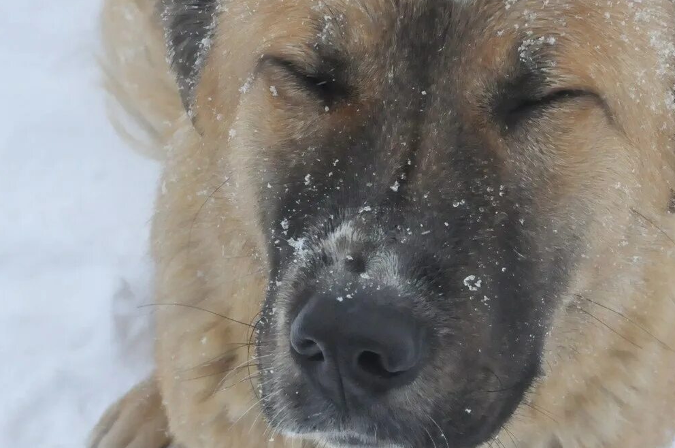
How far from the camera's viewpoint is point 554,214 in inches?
65.8

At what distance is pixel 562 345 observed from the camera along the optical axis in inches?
74.6

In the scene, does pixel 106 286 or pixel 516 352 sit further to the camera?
pixel 106 286

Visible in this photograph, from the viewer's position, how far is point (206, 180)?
2085mm

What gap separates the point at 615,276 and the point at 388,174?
65 cm

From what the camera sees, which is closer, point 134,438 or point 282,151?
point 282,151

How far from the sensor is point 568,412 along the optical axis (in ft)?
6.66

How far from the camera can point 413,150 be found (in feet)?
5.19

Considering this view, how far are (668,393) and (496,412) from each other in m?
0.76

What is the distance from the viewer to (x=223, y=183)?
6.55ft

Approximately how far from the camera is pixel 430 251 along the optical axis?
1477mm

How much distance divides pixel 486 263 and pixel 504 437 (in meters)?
0.64

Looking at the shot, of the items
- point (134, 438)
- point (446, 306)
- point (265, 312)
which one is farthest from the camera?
point (134, 438)

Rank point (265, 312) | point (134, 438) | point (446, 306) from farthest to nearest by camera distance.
point (134, 438) > point (265, 312) > point (446, 306)

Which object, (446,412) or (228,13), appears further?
(228,13)

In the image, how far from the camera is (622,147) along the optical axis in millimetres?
1706

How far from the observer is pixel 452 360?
4.78ft

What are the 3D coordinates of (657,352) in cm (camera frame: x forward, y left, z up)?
(205, -78, -31)

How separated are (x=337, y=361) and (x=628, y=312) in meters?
0.88

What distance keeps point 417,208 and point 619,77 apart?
0.50 m

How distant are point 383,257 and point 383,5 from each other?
1.58 ft

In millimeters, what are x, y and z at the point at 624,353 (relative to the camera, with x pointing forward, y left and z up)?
(2017, -690, -311)

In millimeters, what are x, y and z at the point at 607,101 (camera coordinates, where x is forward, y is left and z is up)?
(1639, -522, 238)
